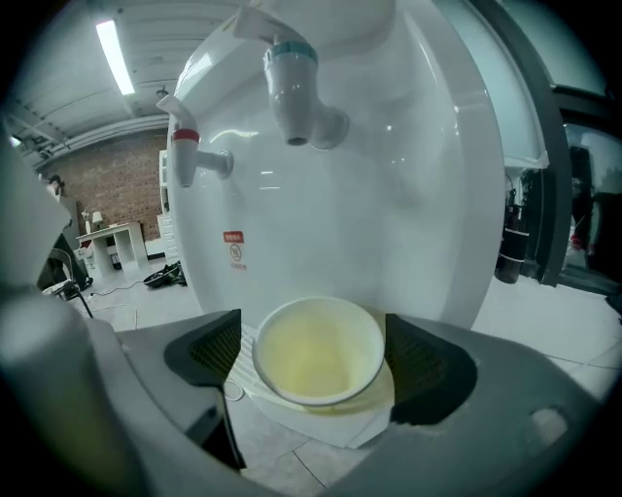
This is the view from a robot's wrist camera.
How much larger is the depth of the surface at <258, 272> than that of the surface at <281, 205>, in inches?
About 1.0 inches.
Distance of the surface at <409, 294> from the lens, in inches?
Close to 3.3 inches.
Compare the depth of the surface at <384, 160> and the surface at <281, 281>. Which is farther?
The surface at <281, 281> is the farther one.
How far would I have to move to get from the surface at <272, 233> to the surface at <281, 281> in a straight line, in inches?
About 1.6 inches apart.
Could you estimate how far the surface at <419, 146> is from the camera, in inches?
2.4 inches or so.
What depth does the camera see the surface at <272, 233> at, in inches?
About 4.5 inches.
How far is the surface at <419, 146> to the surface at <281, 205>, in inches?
I get 3.8 inches.
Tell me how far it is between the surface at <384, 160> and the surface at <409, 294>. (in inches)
~3.3 inches
